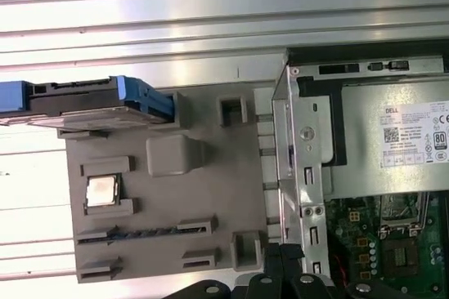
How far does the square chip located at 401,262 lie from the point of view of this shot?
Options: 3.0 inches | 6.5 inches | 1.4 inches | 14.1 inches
14.1 inches

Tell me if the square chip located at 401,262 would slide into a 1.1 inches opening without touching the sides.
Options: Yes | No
No

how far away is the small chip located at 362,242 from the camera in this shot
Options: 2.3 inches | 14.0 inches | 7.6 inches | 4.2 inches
14.0 inches

